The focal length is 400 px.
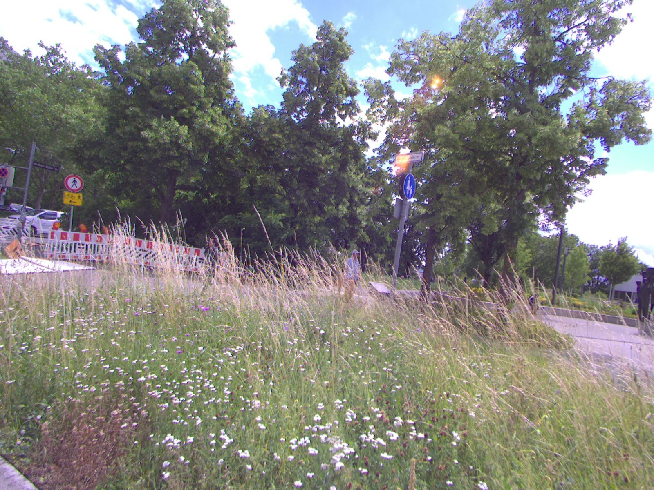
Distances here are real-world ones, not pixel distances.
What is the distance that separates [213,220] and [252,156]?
491 cm

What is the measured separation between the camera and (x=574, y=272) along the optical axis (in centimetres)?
4054

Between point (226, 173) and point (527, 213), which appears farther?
point (226, 173)

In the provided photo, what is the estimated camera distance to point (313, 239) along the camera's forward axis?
2194 centimetres

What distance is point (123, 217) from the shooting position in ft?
69.6

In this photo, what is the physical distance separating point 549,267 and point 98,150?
233 ft

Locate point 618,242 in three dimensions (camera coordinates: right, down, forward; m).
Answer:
(22.96, -0.16, 30.85)

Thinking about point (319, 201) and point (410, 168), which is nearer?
point (410, 168)

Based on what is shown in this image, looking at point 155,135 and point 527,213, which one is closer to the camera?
point 527,213

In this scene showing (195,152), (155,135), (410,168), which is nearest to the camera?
(410,168)

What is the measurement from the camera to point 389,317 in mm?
5443

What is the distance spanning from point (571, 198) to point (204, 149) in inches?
536

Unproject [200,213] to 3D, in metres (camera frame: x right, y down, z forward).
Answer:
(-6.24, -1.51, 20.36)

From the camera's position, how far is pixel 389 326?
5749 mm

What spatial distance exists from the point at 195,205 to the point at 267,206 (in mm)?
4062

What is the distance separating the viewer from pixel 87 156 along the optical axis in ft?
52.7

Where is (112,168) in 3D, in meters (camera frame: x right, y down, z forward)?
(-10.20, -3.51, 19.75)

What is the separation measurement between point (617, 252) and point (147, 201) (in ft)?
110

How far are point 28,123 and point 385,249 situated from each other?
31.1 meters

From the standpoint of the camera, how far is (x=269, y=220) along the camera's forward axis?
1590 cm

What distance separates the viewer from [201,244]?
17032 mm

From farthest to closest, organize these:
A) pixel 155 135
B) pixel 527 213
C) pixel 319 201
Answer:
pixel 319 201 → pixel 155 135 → pixel 527 213

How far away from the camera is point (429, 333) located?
5970 mm
